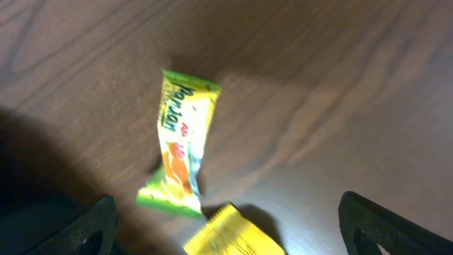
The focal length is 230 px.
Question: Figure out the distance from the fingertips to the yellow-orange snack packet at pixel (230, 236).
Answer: 113mm

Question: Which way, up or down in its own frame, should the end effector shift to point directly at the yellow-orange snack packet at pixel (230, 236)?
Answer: down

